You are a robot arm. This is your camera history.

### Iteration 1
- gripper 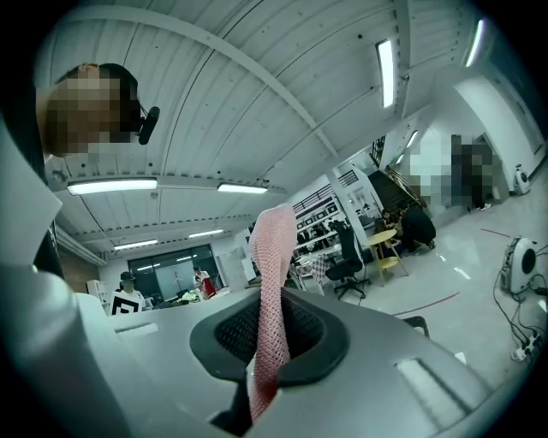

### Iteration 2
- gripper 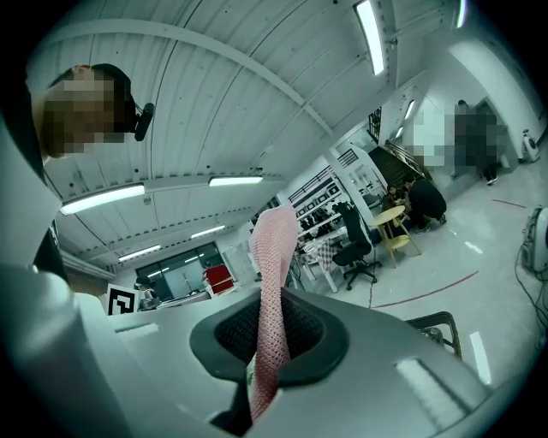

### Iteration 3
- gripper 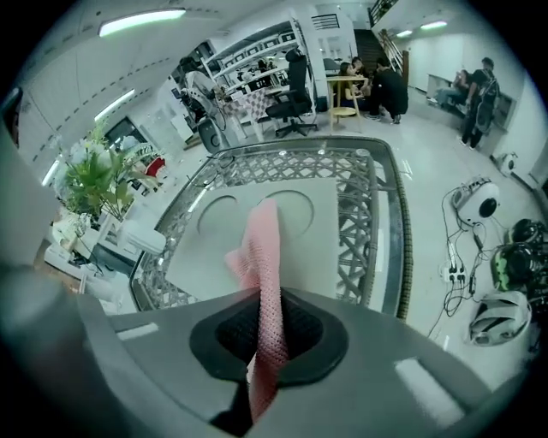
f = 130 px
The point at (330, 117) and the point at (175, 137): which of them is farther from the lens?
The point at (175, 137)
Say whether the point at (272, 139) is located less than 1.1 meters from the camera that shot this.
No
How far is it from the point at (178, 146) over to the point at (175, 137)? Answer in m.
Around 0.37 meters
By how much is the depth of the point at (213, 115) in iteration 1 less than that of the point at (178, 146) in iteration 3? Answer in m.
2.52 meters
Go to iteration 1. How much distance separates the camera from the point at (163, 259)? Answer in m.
Around 3.85 meters
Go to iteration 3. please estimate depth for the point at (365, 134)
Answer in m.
Around 1.29 meters
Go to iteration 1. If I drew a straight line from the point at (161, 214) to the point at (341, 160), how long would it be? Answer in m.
Around 4.64 meters
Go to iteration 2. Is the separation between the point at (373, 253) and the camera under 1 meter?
No
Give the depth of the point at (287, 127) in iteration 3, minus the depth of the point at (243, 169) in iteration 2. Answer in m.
-1.07 meters
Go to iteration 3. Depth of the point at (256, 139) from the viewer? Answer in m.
Around 2.07 meters
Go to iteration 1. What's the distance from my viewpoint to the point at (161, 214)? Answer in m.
Around 2.47 meters
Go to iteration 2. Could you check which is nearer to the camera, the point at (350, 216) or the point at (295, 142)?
The point at (350, 216)
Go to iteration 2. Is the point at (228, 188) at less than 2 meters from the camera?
No
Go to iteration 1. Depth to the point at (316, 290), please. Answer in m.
Around 2.54 meters
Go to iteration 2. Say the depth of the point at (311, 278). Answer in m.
Around 2.72 meters
